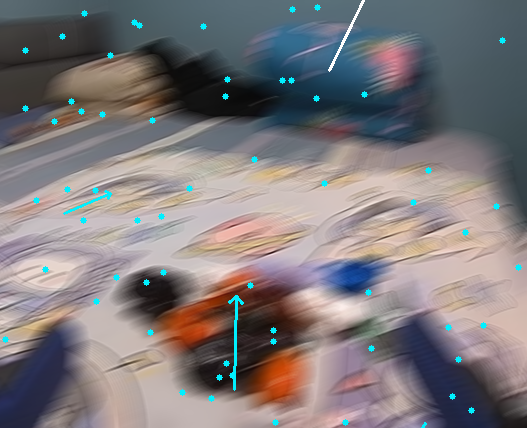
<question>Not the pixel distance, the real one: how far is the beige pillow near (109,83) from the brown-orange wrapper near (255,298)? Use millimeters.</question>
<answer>That's roughly 1804 millimeters.</answer>
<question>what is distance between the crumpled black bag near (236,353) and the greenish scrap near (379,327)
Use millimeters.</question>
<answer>About 176 millimeters.</answer>
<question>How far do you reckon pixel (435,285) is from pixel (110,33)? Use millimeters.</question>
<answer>Best guess: 2535 millimeters.</answer>
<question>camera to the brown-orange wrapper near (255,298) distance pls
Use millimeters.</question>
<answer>Its depth is about 421 millimeters.</answer>
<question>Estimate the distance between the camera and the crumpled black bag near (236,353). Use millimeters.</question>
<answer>Approximately 363 millimeters.</answer>
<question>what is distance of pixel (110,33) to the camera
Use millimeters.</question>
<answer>Roughly 2318 millimeters.</answer>
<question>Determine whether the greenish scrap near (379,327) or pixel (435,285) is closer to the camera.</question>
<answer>The greenish scrap near (379,327) is in front.</answer>
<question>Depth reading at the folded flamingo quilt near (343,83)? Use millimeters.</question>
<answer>Depth: 1356 millimeters.</answer>
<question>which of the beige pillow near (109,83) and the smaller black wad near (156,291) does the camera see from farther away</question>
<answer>That's the beige pillow.</answer>
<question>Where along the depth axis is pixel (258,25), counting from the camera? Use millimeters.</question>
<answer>Roughly 1911 millimeters.</answer>
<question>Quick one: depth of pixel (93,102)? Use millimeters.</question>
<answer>It's 1938 millimeters away.</answer>
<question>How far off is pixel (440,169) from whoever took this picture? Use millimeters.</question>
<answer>It's 1154 millimeters away.</answer>
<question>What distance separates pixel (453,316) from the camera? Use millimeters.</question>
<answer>The depth is 466 millimeters.</answer>
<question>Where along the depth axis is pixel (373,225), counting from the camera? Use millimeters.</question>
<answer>Depth: 713 millimeters.</answer>
